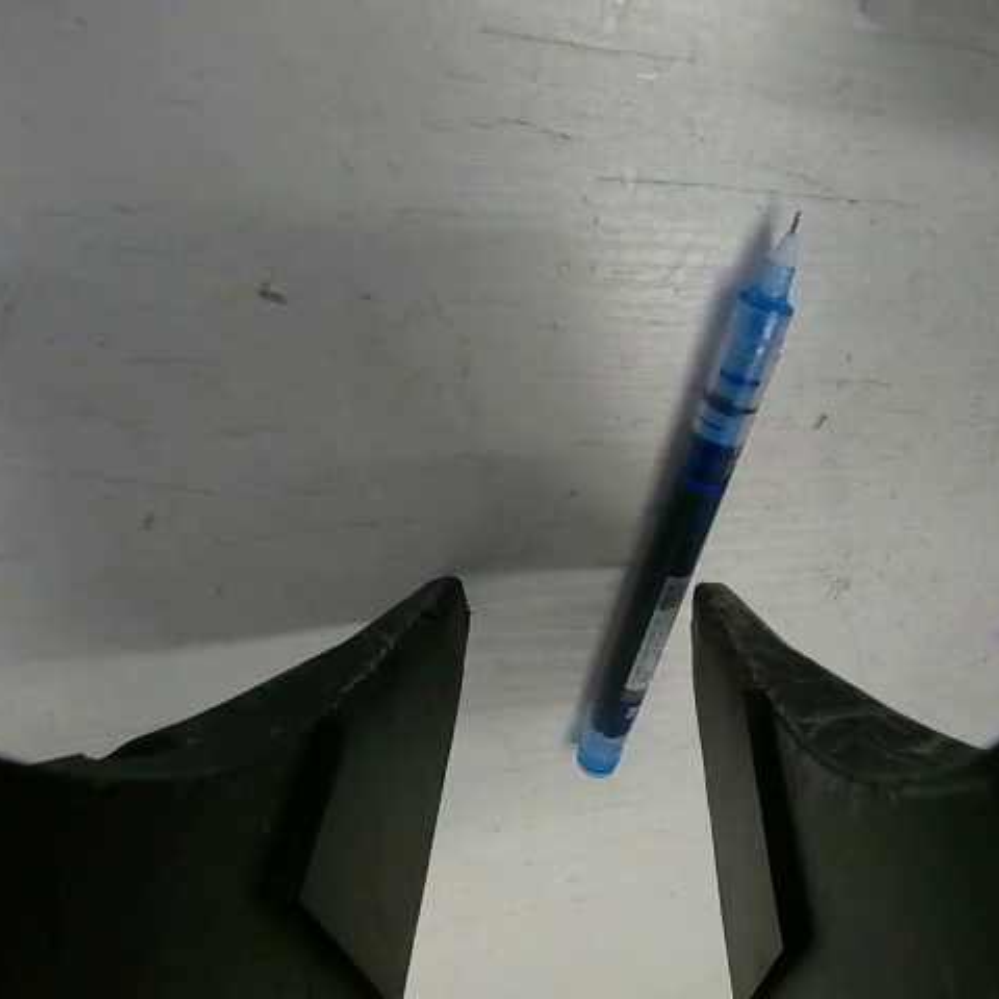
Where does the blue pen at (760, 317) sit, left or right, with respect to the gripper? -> For the blue pen at (760, 317), it's right.
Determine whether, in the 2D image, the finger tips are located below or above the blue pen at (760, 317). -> In the 2D image, the finger tips are below the blue pen at (760, 317).
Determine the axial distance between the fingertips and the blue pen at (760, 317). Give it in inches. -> Estimated 0.9 inches.
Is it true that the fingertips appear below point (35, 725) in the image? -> No.
